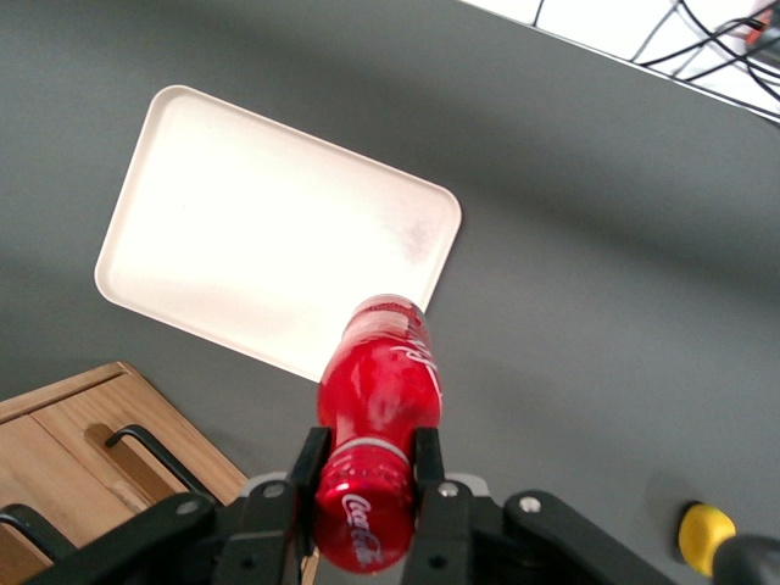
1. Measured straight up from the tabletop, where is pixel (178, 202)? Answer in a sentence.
It's 0.0cm up.
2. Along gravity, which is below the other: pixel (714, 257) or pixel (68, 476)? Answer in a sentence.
Pixel (714, 257) is lower.
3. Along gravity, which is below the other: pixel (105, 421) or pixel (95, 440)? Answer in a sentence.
It's pixel (105, 421).
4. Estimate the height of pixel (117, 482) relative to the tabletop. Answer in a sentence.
Its height is 15.8cm.
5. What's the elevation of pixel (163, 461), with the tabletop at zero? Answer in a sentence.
Its height is 11.9cm.
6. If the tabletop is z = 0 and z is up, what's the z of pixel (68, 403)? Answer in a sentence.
Its height is 12.3cm.
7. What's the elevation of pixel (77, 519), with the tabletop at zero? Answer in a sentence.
It's 21.1cm up.
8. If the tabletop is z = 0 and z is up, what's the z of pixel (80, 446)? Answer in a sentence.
It's 15.4cm up.
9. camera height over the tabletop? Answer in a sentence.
It's 55.9cm up.
